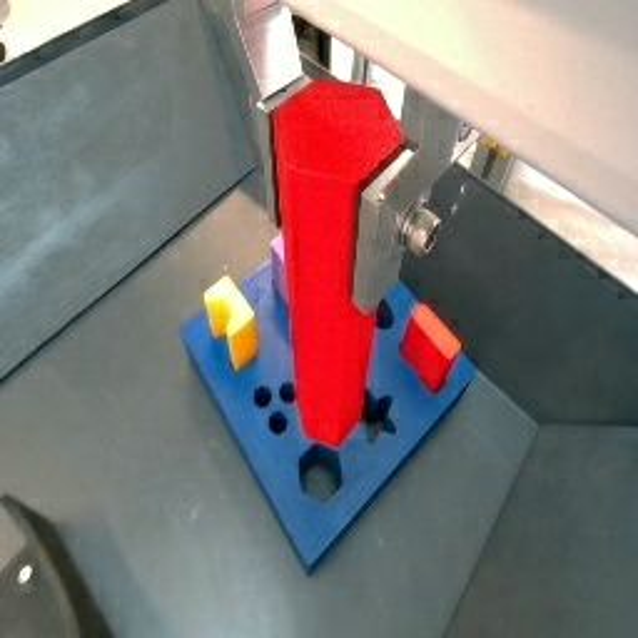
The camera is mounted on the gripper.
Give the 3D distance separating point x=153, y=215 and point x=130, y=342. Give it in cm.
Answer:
13.9 centimeters.
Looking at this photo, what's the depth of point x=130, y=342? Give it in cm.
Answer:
47.1 centimeters.
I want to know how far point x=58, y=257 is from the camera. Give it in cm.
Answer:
46.8 centimeters.
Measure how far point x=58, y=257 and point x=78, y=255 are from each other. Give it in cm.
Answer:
2.1 centimeters.
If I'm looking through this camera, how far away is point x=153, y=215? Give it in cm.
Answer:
52.7 centimeters.
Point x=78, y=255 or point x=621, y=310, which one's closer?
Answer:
Point x=621, y=310.
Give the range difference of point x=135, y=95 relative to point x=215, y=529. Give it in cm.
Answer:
12.7 centimeters.
